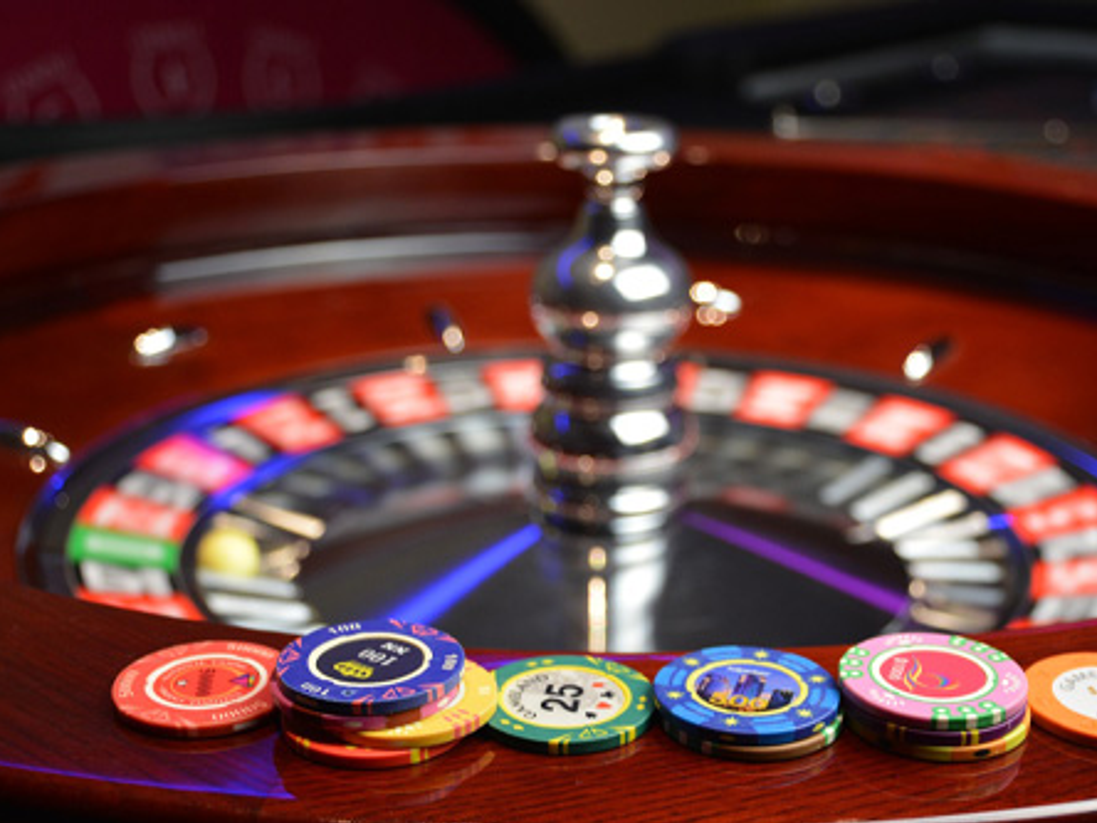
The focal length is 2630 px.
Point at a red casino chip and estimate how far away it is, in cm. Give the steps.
Position in the image: (198, 688)
Endpoints: (112, 698), (273, 678)
Size in pixels = √((273 − 112)² + (698 − 678)²) = 162 px
True size ≈ 3.6 cm
Distance = focal length × true size / size in pixels = 2630 × 3.6 / 162 = 58.4 cm
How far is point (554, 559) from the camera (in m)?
0.854
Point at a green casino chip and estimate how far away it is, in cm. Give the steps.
Position in the image: (569, 705)
Endpoints: (497, 705), (653, 703)
Size in pixels = √((653 − 497)² + (705 − 703)²) = 156 px
True size ≈ 3.5 cm
Distance = focal length × true size / size in pixels = 2630 × 3.5 / 156 = 59.0 cm
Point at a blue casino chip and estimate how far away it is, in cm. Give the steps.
Position in the image: (369, 668)
Endpoints: (277, 673), (465, 661)
Size in pixels = √((465 − 277)² + (673 − 661)²) = 188 px
True size ≈ 4.2 cm
Distance = focal length × true size / size in pixels = 2630 × 4.2 / 188 = 58.8 cm
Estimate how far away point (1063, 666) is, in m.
0.609
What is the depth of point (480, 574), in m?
0.837
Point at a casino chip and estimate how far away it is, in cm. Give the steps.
Position in the image: (935, 695)
Endpoints: (841, 678), (1029, 715)
Size in pixels = √((1029 − 841)² + (715 − 678)²) = 192 px
True size ≈ 4.2 cm
Distance = focal length × true size / size in pixels = 2630 × 4.2 / 192 = 57.5 cm
